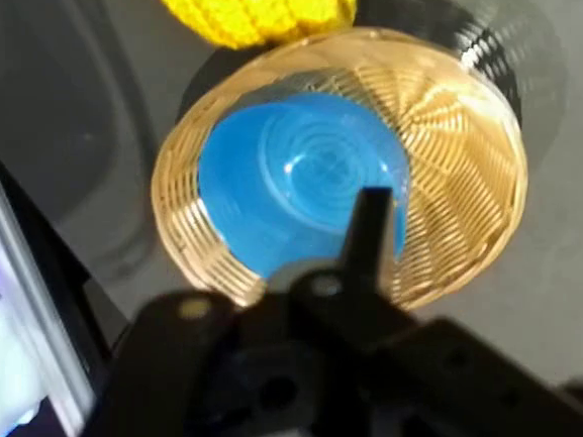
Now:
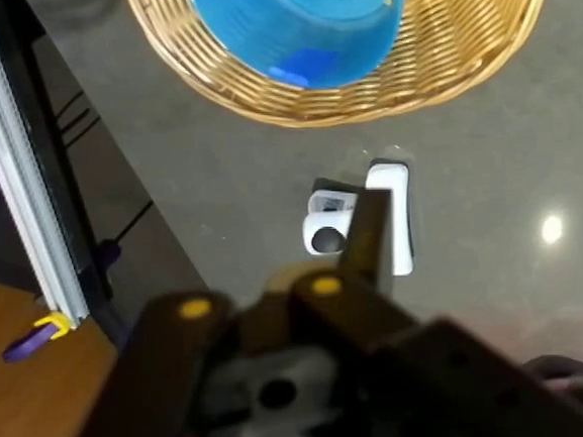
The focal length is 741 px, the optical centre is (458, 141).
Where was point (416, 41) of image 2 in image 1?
[427, 234]
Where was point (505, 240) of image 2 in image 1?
hidden
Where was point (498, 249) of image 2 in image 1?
hidden
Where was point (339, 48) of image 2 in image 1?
hidden
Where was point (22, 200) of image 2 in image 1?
out of view
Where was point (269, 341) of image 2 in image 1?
on the gripper
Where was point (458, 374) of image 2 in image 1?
on the gripper
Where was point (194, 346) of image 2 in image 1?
on the gripper
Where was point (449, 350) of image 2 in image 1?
on the gripper
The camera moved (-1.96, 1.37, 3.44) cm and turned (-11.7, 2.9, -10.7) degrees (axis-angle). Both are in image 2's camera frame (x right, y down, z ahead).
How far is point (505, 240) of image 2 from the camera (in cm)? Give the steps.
Match in image 1: hidden, so can't triangulate
Depth: about 49.5 cm
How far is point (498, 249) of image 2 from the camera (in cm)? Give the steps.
Match in image 1: hidden, so can't triangulate
Depth: about 50.2 cm
